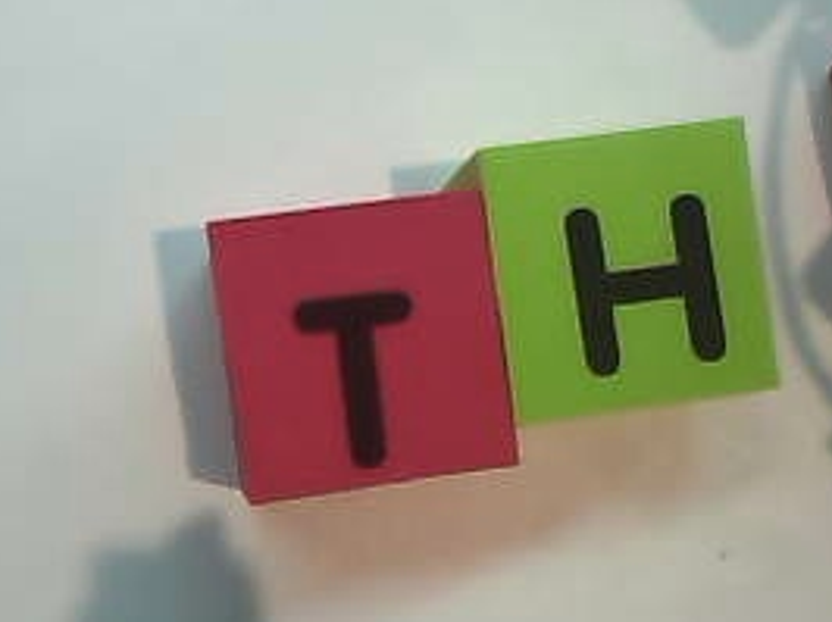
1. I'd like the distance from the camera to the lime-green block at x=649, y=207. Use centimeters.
Around 25.9 cm
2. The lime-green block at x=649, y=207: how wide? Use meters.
Around 0.049 m
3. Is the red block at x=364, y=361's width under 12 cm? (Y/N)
Y
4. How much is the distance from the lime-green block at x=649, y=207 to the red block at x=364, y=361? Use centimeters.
Around 6.0 cm
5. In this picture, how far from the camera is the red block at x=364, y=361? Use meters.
Around 0.247 m
